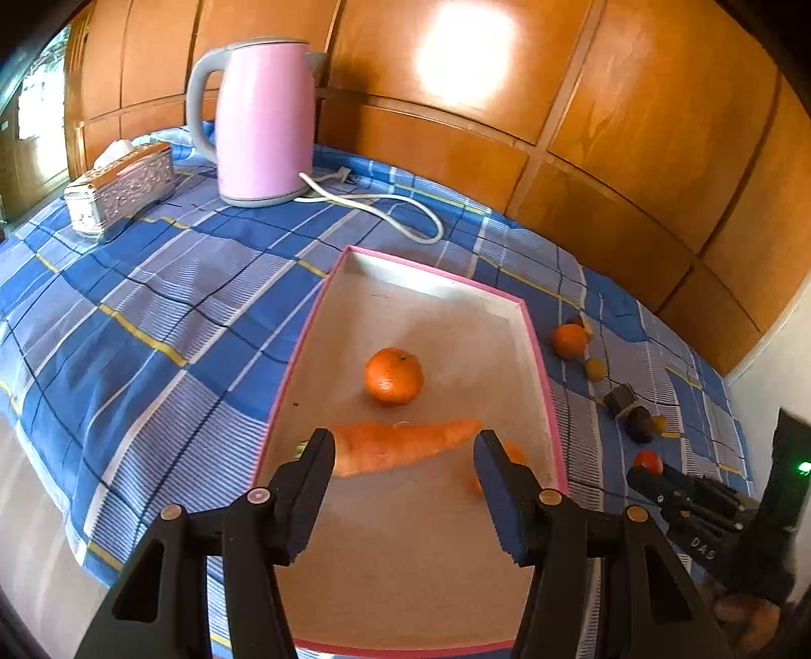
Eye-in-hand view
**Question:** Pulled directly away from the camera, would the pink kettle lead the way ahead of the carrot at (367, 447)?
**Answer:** yes

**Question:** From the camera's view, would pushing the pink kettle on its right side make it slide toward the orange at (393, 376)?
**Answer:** no

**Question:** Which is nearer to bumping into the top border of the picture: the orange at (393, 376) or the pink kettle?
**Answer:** the pink kettle

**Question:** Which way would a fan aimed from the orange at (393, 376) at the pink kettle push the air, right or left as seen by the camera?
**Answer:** left

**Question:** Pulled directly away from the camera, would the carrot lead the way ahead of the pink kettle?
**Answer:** no

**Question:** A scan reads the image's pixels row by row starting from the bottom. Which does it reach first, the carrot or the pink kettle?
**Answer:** the carrot

